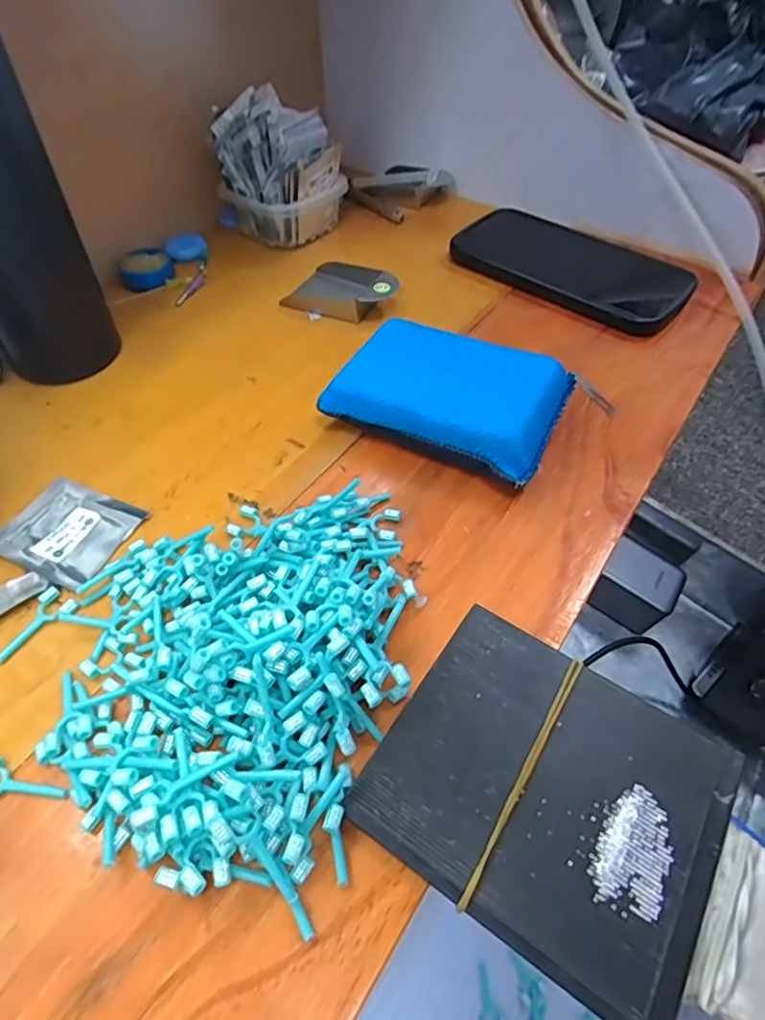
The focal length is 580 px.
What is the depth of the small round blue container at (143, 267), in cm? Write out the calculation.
Endpoints: (118, 270), (175, 270)
True size ~ 4.0 cm
Size in pixels = 175 - 118 = 57 px
Depth = focal length * true size / size in pixels = 580 * 4.0 / 57 = 40.7 cm
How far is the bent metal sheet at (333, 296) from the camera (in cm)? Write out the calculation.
Endpoints: (280, 304), (399, 284)
True size ~ 8.2 cm
Size in pixels = sqrt((399 - 280)**2 + (304 - 284)**2) = 121 px
Depth = focal length * true size / size in pixels = 580 * 8.2 / 121 = 39.3 cm
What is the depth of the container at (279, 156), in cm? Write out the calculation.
Endpoints: (271, 85), (273, 246)
True size ~ 12.0 cm
Size in pixels = sqrt((273 - 271)**2 + (246 - 85)**2) = 161 px
Depth = focal length * true size / size in pixels = 580 * 12.0 / 161 = 43.2 cm
